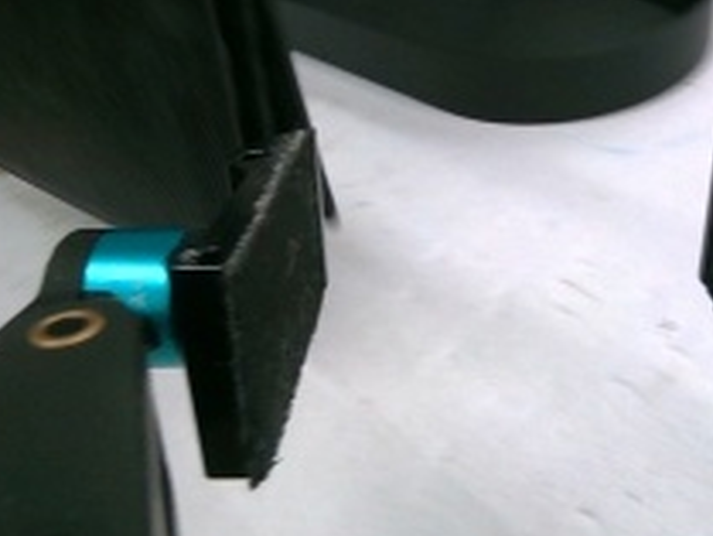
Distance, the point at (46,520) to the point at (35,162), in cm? 22.0cm
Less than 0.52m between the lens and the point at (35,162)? yep
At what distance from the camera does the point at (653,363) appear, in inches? 7.6in
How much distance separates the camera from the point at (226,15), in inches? 6.5in
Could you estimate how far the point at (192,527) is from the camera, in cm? 19.0cm
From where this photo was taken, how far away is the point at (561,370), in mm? 198mm
